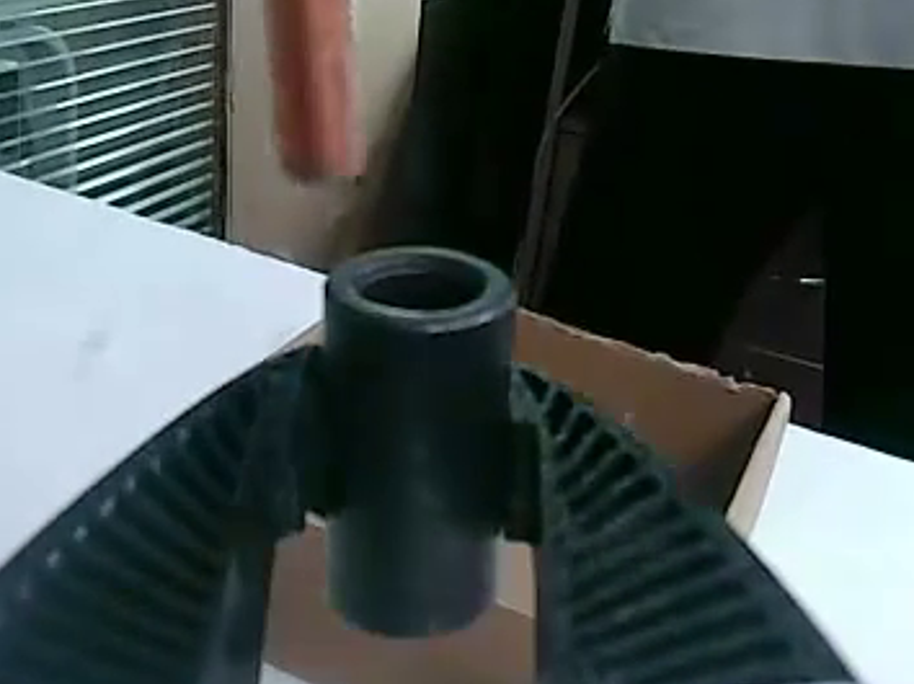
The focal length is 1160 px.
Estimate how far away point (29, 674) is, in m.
0.084
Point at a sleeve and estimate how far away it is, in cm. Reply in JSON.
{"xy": [422, 434], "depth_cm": 12.4}
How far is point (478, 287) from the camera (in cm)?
13.3
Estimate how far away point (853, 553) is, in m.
0.406
